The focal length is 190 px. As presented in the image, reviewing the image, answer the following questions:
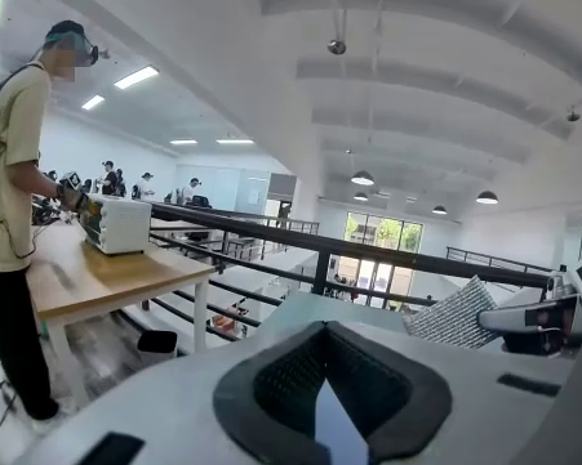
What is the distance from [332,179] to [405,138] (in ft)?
10.552

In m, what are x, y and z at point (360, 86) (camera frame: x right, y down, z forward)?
(1.219, -2.745, 2.966)

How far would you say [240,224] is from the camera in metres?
1.108

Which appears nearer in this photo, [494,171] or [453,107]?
[453,107]

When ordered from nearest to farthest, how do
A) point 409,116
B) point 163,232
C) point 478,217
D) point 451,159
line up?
point 163,232 < point 409,116 < point 451,159 < point 478,217

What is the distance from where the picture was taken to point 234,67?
5.895 ft

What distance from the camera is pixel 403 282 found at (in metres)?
6.451

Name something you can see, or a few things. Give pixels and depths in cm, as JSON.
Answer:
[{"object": "scrubber", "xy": [463, 313], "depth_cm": 18.8}]

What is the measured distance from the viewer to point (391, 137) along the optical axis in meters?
4.202

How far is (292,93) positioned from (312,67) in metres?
0.605

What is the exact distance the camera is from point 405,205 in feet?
20.522

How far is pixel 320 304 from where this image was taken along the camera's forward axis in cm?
78.6

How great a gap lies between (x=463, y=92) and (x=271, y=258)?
16.452 feet

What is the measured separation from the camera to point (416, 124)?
344.6cm

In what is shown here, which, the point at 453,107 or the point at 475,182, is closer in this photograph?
the point at 453,107

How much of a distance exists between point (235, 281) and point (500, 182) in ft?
24.589

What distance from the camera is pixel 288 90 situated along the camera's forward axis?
302.9cm

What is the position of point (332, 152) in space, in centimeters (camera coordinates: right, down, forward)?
(122.6, -247.3, 562.5)
